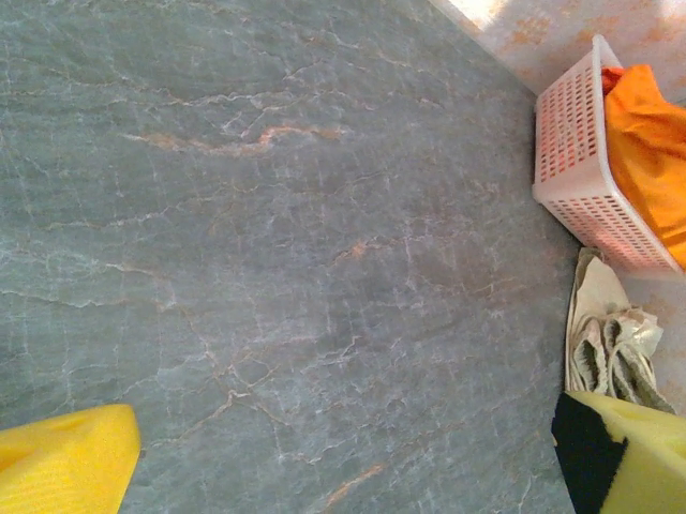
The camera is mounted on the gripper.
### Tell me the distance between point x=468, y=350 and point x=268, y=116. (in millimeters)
285

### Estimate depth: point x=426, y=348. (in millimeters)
375

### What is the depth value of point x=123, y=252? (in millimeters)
233

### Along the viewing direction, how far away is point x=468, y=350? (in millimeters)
413

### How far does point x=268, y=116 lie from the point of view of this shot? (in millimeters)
317

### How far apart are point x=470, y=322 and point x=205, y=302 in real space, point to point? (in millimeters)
274

